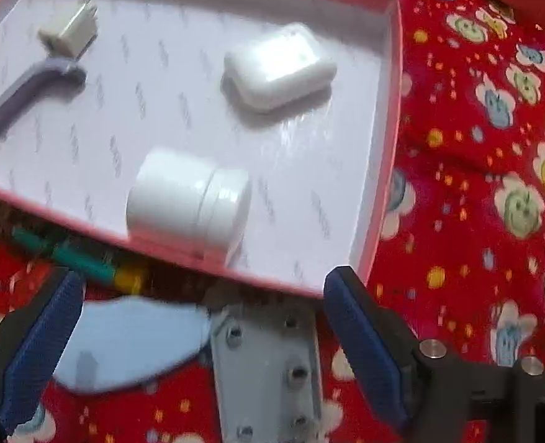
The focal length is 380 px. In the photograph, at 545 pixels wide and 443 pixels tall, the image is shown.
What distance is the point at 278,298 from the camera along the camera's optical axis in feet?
0.52

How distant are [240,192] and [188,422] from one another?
10.4 centimetres

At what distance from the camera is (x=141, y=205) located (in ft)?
0.45

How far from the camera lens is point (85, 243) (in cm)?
15.7

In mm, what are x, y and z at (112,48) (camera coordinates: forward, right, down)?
(200, -96, -105)

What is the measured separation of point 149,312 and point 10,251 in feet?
0.28

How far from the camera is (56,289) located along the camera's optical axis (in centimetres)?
9.4

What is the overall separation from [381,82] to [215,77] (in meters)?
0.09

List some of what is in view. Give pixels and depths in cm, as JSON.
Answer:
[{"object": "green pen", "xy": [81, 256], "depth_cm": 15.3}, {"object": "blue blade", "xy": [130, 343], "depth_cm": 14.7}, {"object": "white jar", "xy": [189, 200], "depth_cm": 13.7}, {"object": "grey plate", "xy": [267, 381], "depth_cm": 15.5}, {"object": "earbud case", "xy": [279, 75], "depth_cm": 17.8}]

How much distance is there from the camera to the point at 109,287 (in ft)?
0.53

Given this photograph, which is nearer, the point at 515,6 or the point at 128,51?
the point at 128,51

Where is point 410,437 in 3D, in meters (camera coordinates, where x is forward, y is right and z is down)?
(0.060, 0.027, 0.041)

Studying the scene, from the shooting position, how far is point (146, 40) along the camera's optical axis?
203 mm

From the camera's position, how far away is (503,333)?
170mm

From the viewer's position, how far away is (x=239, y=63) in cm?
18.0

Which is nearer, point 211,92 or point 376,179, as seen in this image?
point 376,179

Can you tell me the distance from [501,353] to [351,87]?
16.8 centimetres
